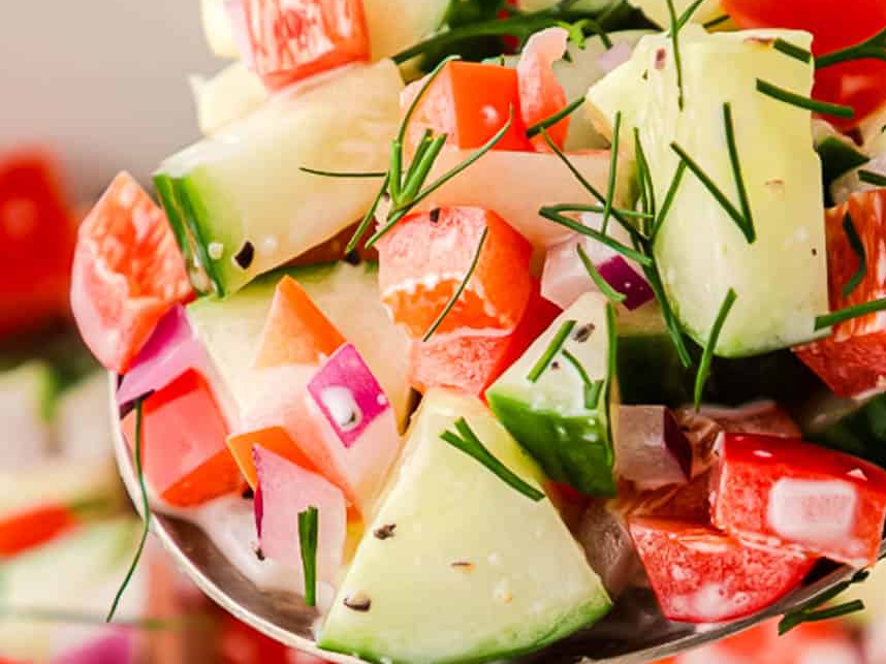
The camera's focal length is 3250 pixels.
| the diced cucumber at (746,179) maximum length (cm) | 2 |
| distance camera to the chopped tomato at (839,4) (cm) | 24 |
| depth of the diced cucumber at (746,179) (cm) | 22 |
